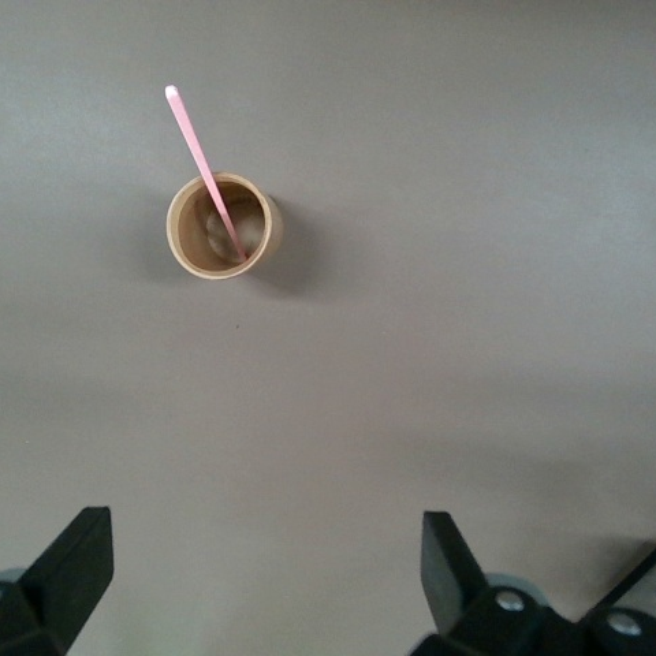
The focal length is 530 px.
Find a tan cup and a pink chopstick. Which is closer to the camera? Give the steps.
Tan cup: at (196, 228), depth: about 47.2 cm
Pink chopstick: at (174, 99), depth: about 32.7 cm
Comparison: 32.7 < 47.2
Answer: pink chopstick
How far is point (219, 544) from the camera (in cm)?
60.1
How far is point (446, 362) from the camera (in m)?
0.552
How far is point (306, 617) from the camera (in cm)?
61.5
